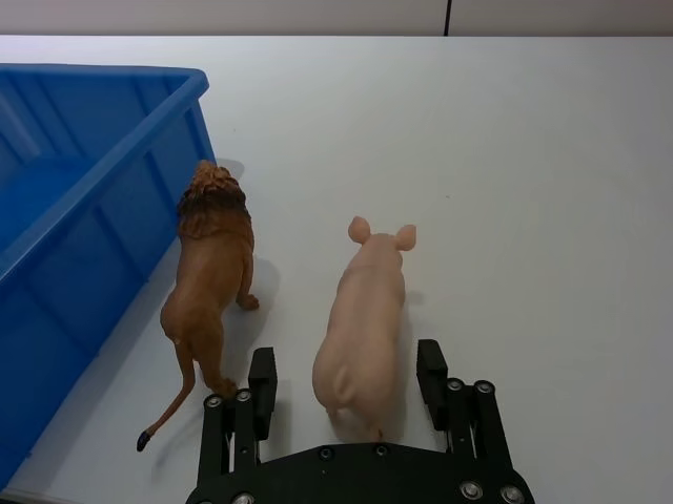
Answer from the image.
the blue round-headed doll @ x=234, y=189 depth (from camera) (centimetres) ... Blue round-headed doll not found
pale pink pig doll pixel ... x=367, y=327
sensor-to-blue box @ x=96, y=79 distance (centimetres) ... 27.4
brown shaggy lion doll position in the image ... x=211, y=273
